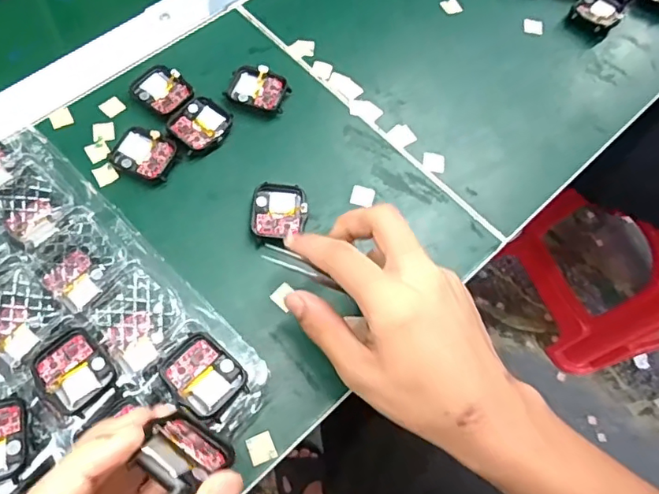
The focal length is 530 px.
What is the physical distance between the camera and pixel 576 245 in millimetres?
1312

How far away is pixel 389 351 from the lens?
0.925ft

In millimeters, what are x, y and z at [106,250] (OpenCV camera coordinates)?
(-143, 2, 325)

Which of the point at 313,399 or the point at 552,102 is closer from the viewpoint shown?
the point at 313,399

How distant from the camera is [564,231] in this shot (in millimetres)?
1314

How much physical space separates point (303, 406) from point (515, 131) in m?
0.272

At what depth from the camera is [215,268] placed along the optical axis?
354 mm

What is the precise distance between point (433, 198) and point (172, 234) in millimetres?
191

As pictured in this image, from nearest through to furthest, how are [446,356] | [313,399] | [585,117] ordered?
[446,356]
[313,399]
[585,117]

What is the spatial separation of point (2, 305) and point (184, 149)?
162 mm

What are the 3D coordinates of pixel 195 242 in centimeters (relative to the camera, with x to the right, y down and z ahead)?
(-9.3, -0.3, 36.0)

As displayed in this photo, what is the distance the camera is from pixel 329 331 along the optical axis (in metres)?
0.302

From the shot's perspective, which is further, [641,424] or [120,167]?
[641,424]

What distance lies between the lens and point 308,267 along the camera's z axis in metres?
0.309

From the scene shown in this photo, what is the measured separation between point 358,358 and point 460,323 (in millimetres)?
58

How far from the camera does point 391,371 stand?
0.285 meters

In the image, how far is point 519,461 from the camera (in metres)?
0.288

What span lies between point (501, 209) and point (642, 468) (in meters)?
0.984

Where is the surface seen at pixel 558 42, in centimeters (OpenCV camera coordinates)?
(19.8, -17.9, 48.8)

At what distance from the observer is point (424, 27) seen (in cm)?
47.1

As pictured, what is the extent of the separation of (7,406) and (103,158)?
7.14 inches

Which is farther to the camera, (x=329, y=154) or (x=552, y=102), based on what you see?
(x=552, y=102)

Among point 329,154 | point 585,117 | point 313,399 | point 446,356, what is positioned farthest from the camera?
point 585,117
